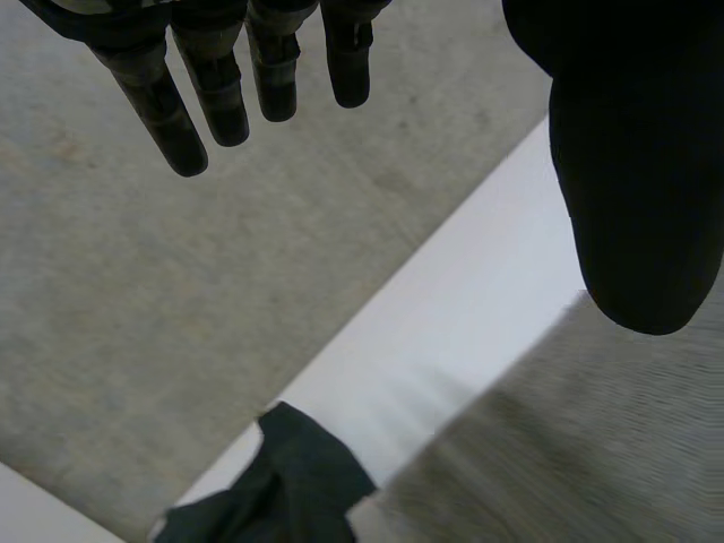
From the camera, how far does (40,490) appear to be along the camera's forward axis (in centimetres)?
53.4

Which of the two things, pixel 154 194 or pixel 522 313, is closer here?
pixel 522 313

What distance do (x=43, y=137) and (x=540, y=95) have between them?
70.3 centimetres

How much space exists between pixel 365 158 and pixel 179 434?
0.46m

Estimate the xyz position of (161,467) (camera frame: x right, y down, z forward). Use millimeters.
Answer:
(-271, 258, 591)

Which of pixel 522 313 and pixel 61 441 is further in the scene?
pixel 61 441

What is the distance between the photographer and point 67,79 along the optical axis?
51.3cm

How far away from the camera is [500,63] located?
68.8cm

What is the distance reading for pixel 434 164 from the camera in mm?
671

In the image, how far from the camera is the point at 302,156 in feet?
1.99

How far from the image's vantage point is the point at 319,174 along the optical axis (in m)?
0.62

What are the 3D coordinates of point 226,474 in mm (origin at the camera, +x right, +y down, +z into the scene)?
(-171, 250, 554)

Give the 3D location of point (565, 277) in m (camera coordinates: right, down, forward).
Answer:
(0.169, 0.002, 0.370)

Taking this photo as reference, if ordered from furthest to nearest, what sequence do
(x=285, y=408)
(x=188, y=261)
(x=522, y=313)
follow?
(x=188, y=261)
(x=285, y=408)
(x=522, y=313)

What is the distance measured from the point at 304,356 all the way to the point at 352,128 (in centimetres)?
33.1

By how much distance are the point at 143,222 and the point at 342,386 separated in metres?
0.32

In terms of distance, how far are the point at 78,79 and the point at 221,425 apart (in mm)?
468

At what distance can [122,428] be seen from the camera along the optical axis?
570 millimetres

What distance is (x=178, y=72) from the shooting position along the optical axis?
54.8 centimetres

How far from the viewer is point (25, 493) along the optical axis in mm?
518

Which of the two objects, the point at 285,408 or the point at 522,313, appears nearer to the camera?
the point at 522,313

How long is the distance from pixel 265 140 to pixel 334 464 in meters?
0.42

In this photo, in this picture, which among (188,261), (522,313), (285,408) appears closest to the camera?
(522,313)
